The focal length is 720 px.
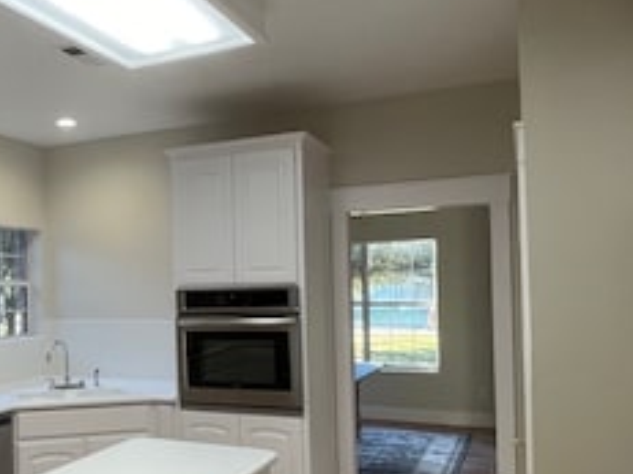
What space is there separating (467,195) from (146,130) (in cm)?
211

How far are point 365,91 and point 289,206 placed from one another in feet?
2.87

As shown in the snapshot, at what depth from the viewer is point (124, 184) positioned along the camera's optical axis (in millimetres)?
4998

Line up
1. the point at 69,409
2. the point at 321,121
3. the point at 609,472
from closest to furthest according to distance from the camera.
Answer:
the point at 609,472, the point at 69,409, the point at 321,121

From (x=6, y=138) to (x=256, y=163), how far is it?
1910 millimetres

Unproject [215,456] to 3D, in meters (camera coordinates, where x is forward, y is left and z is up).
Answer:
(2.67, 0.39, -0.83)

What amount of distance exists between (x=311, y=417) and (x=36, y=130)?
2.61 m

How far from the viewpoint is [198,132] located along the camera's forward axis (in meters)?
4.89

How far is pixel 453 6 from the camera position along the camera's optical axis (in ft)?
10.6

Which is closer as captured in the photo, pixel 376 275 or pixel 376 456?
pixel 376 456

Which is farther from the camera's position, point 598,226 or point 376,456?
point 376,456

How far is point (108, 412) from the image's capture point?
4.03 metres

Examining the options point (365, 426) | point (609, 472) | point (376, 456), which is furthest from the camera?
point (365, 426)

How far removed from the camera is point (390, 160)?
4617 mm

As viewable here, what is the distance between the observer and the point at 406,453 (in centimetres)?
671

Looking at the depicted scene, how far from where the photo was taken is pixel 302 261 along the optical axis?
13.5ft

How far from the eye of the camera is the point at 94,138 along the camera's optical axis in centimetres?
503

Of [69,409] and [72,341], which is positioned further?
[72,341]

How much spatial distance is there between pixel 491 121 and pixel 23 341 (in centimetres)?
331

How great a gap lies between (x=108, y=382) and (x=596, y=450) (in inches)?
125

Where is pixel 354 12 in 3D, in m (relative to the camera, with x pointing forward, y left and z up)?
(3.17, -0.12, 0.92)

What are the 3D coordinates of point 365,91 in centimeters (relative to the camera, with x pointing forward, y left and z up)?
(449, -23, 84)

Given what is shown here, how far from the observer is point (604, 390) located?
2757mm
